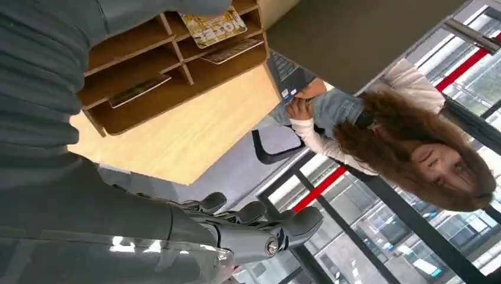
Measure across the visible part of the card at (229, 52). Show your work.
Physical size ≈ 5.9 cm
Edges: (208, 61), (262, 40)
Apparent size = √((262 - 208)² + (61 - 40)²) = 58 px
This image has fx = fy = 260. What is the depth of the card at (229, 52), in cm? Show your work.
Distance = focal length × physical size / apparent size = 260 × 5.9 / 58 = 26.4 cm
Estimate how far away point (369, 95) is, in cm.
86.6
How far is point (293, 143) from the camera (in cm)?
337.8
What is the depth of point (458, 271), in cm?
273.1
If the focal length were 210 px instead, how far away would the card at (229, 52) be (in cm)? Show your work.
Distance = focal length × physical size / apparent size = 210 × 5.9 / 58 = 21.4 cm
